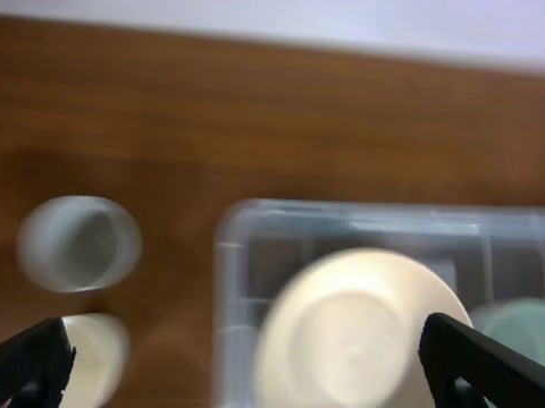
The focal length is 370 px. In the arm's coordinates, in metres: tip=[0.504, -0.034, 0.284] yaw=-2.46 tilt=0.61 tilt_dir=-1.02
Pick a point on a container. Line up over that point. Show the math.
Container: pixel (506, 254)
Going straight down, the gripper lands at: (221, 278)
Error right in the image ≈ 0.323 m
Error up in the image ≈ 0.029 m
Image right, in the arm's axes = (cos(yaw), sin(yaw)) = (cos(-2.46), sin(-2.46)) = (-0.777, -0.630)
Image up, in the arm's axes = (-sin(yaw), cos(yaw)) = (0.630, -0.777)
Move = error right × image right + error up × image up = 0.323 × (-0.777, -0.630) + 0.029 × (0.630, -0.777) = (-0.233, -0.226) m
Target = tip + move = (0.504, -0.034) + (-0.233, -0.226) = (0.271, -0.260) m
Length of the move = √((-0.233)² + (-0.226)²) = 0.325 m
Already lined up (within 0.02 m)? 0.325 ≥ 0.02, so no
